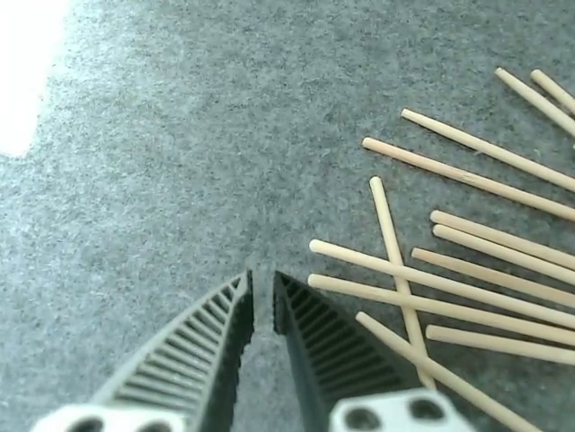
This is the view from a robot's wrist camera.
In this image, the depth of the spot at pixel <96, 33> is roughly 25 cm.
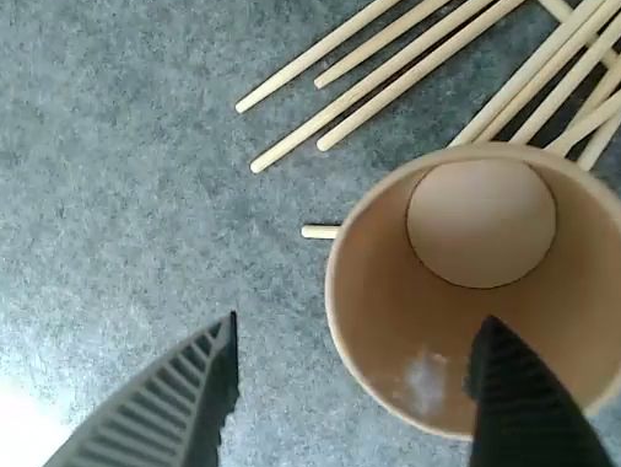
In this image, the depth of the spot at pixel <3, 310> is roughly 30 cm.
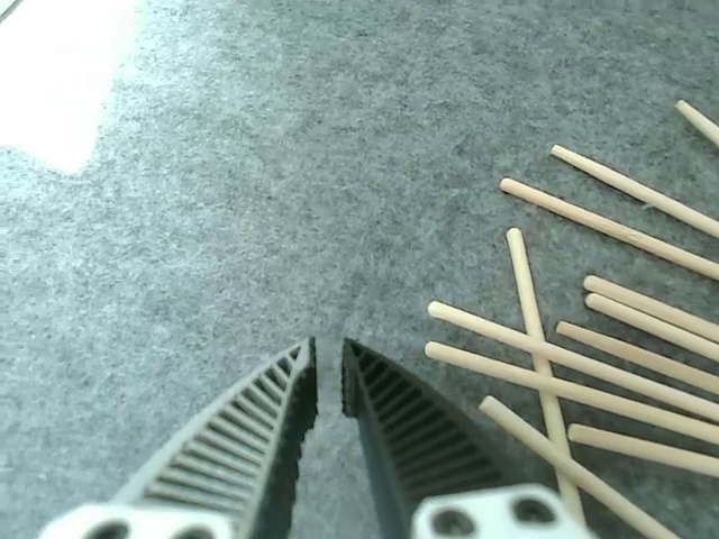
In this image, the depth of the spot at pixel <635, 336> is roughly 19 cm.
